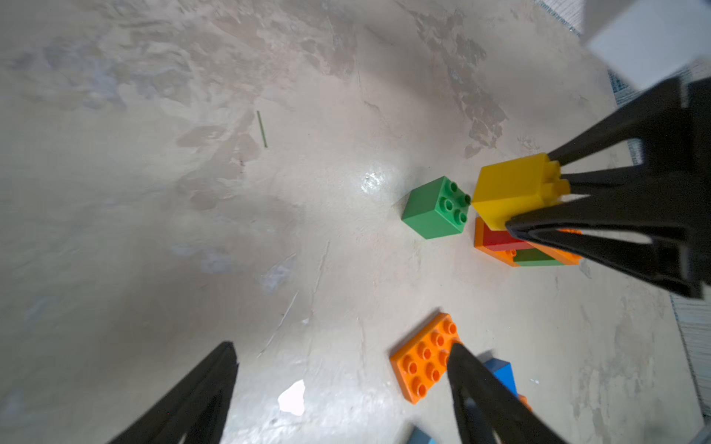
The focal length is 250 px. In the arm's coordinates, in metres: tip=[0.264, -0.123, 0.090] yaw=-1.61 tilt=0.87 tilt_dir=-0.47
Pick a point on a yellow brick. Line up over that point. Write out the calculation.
Yellow brick: pixel (519, 185)
Spot straight below the gripper: (293, 332)
Error right in the image ≈ 0.112 m
Error up in the image ≈ 0.081 m
Image right, in the arm's axes = (cos(yaw), sin(yaw)) = (cos(-1.61), sin(-1.61)) = (-0.039, -0.999)
Image up, in the arm's axes = (-sin(yaw), cos(yaw)) = (0.999, -0.039)
Move = error right · image right + error up · image up = 0.112 · (-0.039, -0.999) + 0.081 · (0.999, -0.039) = (0.077, -0.115) m
Target = tip + move = (0.264, -0.123) + (0.077, -0.115) = (0.341, -0.238) m
Distance to move = √(0.077² + (-0.115)²) = 0.138 m
Lined up to begin with (within 0.02 m)? 0.138 ≥ 0.02, so no
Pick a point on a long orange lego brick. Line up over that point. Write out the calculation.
Long orange lego brick: pixel (418, 363)
Spot straight below the gripper: (293, 332)
Error right in the image ≈ 0.092 m
Error up in the image ≈ -0.023 m
Image right, in the arm's axes = (cos(yaw), sin(yaw)) = (cos(-1.61), sin(-1.61)) = (-0.039, -0.999)
Image up, in the arm's axes = (-sin(yaw), cos(yaw)) = (0.999, -0.039)
Move = error right · image right + error up · image up = 0.092 · (-0.039, -0.999) + (-0.023) · (0.999, -0.039) = (-0.027, -0.091) m
Target = tip + move = (0.264, -0.123) + (-0.027, -0.091) = (0.237, -0.214) m
Distance to move = √((-0.027)² + (-0.091)²) = 0.095 m
Lined up to begin with (within 0.02 m)? 0.095 ≥ 0.02, so no
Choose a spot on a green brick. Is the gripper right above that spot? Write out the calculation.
Green brick: pixel (438, 204)
Spot straight below the gripper: (293, 332)
Error right in the image ≈ 0.096 m
Error up in the image ≈ 0.083 m
Image right, in the arm's axes = (cos(yaw), sin(yaw)) = (cos(-1.61), sin(-1.61)) = (-0.039, -0.999)
Image up, in the arm's axes = (-sin(yaw), cos(yaw)) = (0.999, -0.039)
Move = error right · image right + error up · image up = 0.096 · (-0.039, -0.999) + 0.083 · (0.999, -0.039) = (0.079, -0.099) m
Target = tip + move = (0.264, -0.123) + (0.079, -0.099) = (0.343, -0.222) m
Distance to move = √(0.079² + (-0.099)²) = 0.127 m
Lined up (within 0.02 m)? 0.127 ≥ 0.02, so no
